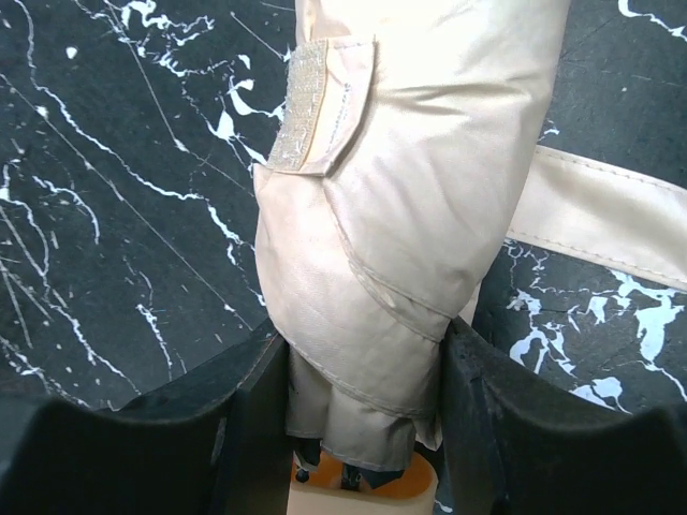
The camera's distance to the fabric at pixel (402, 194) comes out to four inches.
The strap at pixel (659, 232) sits five inches from the camera.
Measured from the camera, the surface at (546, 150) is five inches away.
